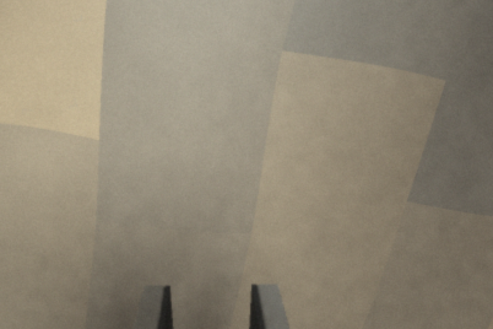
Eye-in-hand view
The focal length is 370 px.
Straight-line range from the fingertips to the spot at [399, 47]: 4 inches.
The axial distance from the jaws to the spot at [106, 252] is 2 inches.
